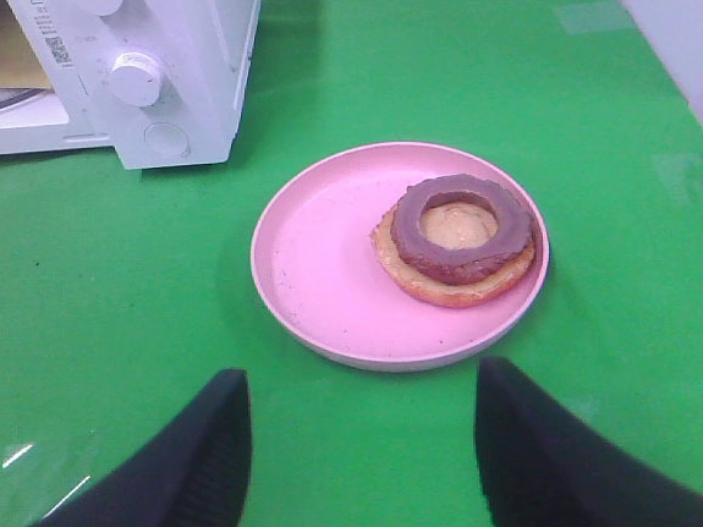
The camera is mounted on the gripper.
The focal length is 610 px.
Quick one: depth of the pink plate @ (x=316, y=270)? I need it in millimeters. Roughly is fine. Use a full sentence.
Answer: The pink plate @ (x=316, y=270) lies at roughly 461 mm from the camera.
Given the point at (x=295, y=210) and the point at (x=415, y=345), return the one farther from the camera. Use a full sentence.
Answer: For the point at (x=295, y=210) versus the point at (x=415, y=345), the deeper object is the point at (x=295, y=210).
From the pink plate @ (x=316, y=270), how far is the point at (x=319, y=100)? I need it in millimeters. Roughly is fine. Use a full sentence.
Answer: The estimated distance from the point at (x=319, y=100) to the pink plate @ (x=316, y=270) is 219 mm.
I want the depth gap: how far behind the point at (x=471, y=522) is the point at (x=625, y=301)? I need it in millimeters. Roughly is fine. Use a full sentence.
Answer: Relative to the camera, the point at (x=625, y=301) is deeper than the point at (x=471, y=522) by 82 mm.
From where the camera sits, does the point at (x=60, y=152) lie nearer than the point at (x=289, y=456)?
Answer: No.
Estimate the distance between the camera and the point at (x=319, y=100). I need it in millimeters. Roughly is fine. Use a full sentence.
Answer: Seen from the camera, the point at (x=319, y=100) lies at a depth of 603 mm.
Estimate how far the point at (x=295, y=210) lies from the point at (x=289, y=456) in the physical scene. I need it in millimeters. Roughly is fine. Use a full sentence.
Answer: The 3D distance between the point at (x=289, y=456) and the point at (x=295, y=210) comes to 193 mm.
